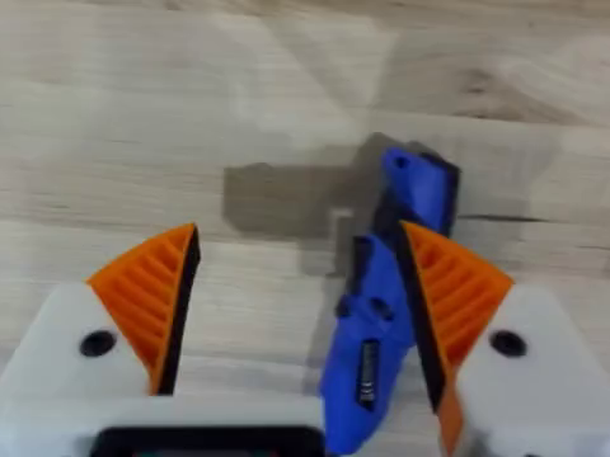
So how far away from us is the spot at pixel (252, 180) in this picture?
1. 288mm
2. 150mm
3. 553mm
1
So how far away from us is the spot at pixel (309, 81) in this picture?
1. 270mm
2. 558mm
1
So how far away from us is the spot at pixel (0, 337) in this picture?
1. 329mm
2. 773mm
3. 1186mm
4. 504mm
1
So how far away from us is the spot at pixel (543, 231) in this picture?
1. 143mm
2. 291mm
2
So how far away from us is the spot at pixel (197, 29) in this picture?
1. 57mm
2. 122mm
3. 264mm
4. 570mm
3
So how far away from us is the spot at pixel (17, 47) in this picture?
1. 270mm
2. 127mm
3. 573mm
1
